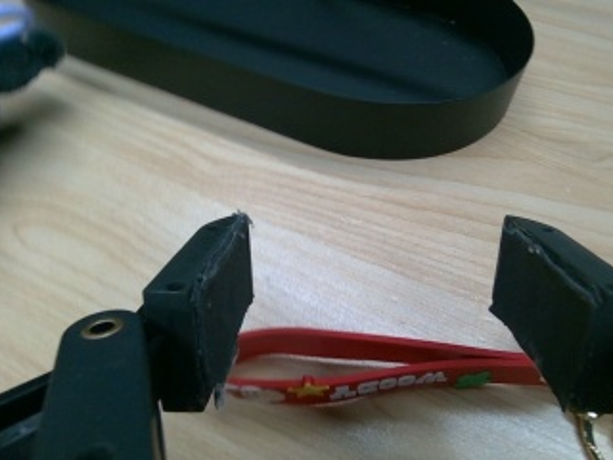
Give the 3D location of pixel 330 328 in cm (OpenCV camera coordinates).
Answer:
(0.8, 3.2, 13.5)

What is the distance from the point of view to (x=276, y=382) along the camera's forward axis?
107 millimetres

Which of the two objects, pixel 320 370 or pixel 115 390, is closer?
pixel 115 390

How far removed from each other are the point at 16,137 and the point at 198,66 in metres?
0.086

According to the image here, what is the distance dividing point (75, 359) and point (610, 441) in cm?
13.6

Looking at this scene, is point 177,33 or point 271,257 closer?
point 271,257

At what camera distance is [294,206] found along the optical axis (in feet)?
0.551

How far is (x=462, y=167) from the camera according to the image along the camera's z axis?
0.181 metres

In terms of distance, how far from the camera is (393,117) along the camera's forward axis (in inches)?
6.55

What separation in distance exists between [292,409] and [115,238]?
9.0 centimetres

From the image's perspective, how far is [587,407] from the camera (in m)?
0.067

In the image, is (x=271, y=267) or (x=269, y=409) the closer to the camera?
(x=269, y=409)

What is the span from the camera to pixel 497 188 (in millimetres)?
174

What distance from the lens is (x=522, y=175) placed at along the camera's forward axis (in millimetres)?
178

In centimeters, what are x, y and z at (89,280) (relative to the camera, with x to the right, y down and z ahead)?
(-7.3, 1.7, 14.7)

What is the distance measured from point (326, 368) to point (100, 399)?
3.25 inches

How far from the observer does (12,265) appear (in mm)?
152

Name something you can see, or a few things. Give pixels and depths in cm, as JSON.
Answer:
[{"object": "tray", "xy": [366, 123], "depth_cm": 17.1}, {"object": "red strap", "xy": [372, 384], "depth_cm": 11.0}]
